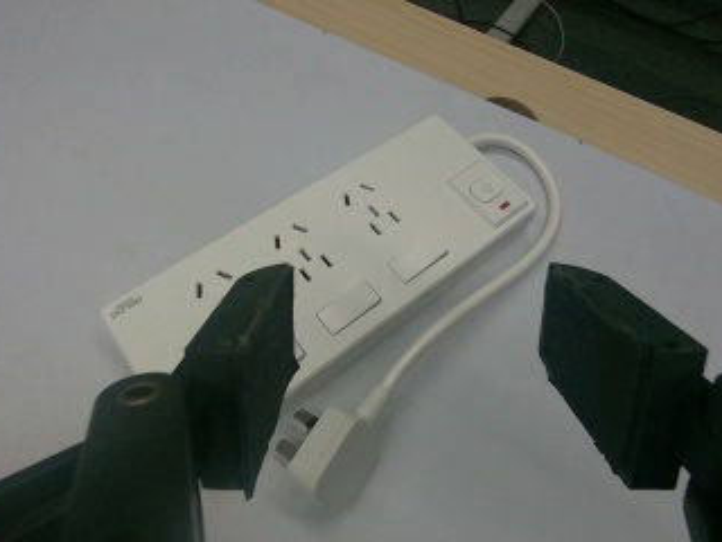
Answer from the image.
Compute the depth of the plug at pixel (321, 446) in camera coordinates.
0.192m
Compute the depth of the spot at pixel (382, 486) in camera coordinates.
0.217m
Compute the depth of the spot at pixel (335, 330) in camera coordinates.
0.223m
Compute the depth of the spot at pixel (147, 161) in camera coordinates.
0.298m
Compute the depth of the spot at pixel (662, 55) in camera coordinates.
1.276m
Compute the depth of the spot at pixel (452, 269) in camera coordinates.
0.242m
